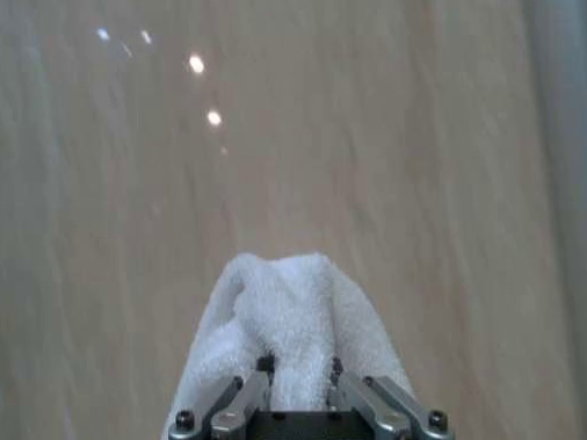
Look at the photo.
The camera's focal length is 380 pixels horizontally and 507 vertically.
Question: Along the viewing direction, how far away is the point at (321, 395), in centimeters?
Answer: The camera is 18.0 cm from the point at (321, 395).

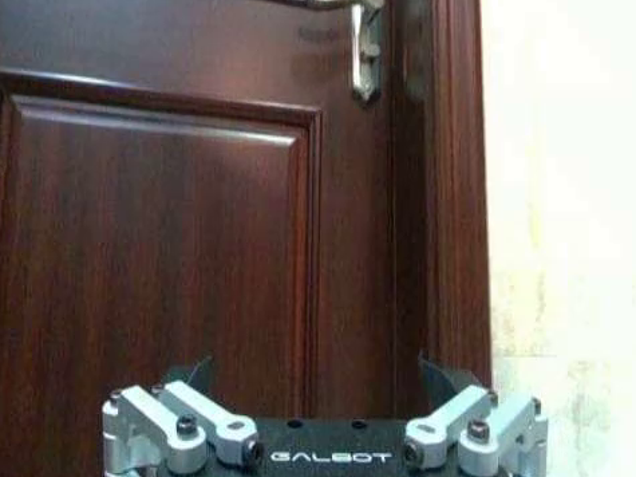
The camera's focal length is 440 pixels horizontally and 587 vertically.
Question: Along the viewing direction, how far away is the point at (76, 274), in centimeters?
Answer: The camera is 55.2 cm from the point at (76, 274).

